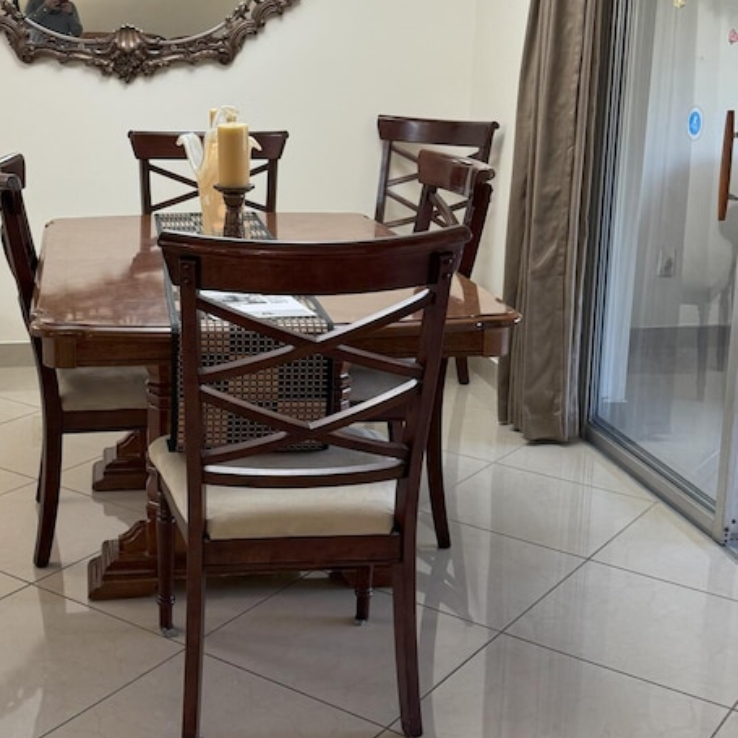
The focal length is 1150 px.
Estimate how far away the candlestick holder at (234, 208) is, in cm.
274.0
